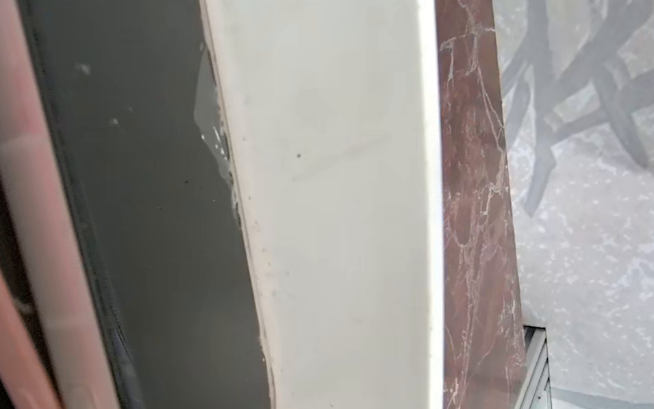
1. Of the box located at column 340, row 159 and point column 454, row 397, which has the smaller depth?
box located at column 340, row 159
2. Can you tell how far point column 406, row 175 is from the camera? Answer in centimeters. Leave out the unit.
13.3
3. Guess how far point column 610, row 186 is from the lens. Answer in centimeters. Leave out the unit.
52.6
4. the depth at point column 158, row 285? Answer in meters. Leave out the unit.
0.095
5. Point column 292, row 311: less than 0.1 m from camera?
no
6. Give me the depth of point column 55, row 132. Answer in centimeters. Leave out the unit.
7.2
